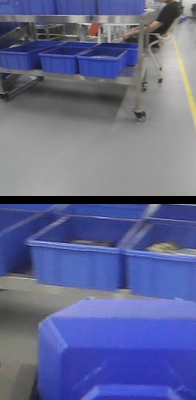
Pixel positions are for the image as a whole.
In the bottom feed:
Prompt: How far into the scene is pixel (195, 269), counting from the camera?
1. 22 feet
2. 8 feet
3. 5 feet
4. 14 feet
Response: 3

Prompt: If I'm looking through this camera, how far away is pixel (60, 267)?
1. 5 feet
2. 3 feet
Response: 1

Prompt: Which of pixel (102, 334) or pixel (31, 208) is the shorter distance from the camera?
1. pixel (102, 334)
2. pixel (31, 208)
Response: 1

